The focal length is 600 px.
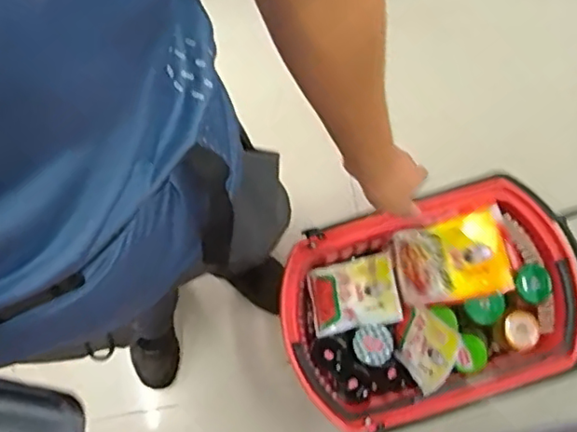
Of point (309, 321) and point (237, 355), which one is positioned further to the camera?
point (237, 355)

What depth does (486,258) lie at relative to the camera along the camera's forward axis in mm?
799

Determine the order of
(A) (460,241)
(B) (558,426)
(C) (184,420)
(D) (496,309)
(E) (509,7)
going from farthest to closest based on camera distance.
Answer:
(E) (509,7) > (C) (184,420) > (B) (558,426) > (D) (496,309) > (A) (460,241)

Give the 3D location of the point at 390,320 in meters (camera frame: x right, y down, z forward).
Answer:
(0.164, 0.170, 0.961)

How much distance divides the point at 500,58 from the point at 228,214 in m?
1.609

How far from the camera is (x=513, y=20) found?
1.759 m

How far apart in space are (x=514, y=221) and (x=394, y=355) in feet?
0.984

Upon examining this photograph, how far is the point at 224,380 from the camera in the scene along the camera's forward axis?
122.6cm

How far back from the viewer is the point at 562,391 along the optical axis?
1.162m

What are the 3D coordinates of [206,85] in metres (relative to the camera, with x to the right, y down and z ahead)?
(-0.051, -0.081, 0.372)

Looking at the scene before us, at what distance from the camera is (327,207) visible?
110.9 cm

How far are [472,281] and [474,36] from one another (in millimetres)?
1269

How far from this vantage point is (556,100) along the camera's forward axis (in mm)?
1779

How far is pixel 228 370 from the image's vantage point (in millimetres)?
1233

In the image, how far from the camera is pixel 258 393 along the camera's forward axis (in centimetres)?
120.5

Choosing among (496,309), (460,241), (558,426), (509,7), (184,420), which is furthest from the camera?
(509,7)

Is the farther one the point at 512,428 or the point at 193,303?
the point at 193,303

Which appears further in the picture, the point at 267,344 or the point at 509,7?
the point at 509,7

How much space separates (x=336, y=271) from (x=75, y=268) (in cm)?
69.1

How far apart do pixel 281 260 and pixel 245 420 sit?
33.8cm

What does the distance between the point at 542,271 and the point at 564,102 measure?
1006 millimetres

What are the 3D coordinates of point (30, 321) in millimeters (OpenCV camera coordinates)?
(-151, 62, 354)

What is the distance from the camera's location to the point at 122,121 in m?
0.302
